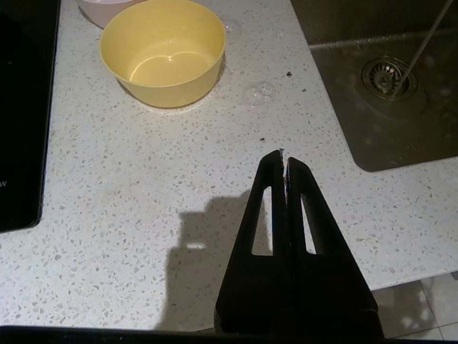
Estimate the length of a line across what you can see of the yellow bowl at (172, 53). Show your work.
Real size ≈ 12.1 cm
Edge pixels: (100, 53), (223, 53)
Size in pixels = 223 - 100 = 123 px
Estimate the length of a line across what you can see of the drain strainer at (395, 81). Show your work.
Real size ≈ 11.7 cm
Edge pixels: (363, 65), (415, 91)
Size in pixels = √((415 - 363)² + (91 - 65)²) = 58 px
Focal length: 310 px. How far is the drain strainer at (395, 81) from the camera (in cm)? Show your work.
Depth = focal length · real size / size in pixels = 310 · 11.7 / 58 = 62.5 cm
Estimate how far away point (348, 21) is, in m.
0.653
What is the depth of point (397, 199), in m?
0.295
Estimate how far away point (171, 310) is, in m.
0.240
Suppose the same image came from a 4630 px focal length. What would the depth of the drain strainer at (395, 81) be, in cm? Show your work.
Depth = focal length · real size / size in pixels = 4630 · 11.7 / 58 = 934.0 cm
